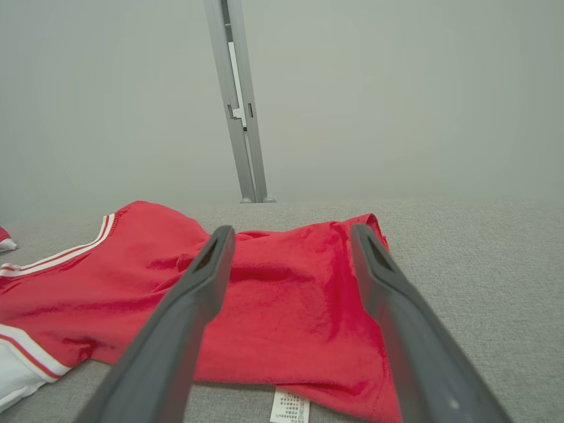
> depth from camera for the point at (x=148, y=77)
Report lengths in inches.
Approx. 28.8 in.
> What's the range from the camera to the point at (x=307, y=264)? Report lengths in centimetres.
Approx. 27.0 cm.
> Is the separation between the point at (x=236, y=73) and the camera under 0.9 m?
Yep.
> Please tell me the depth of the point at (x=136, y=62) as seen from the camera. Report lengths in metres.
Approx. 0.720 m.
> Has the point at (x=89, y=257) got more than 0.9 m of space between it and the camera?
Nope.
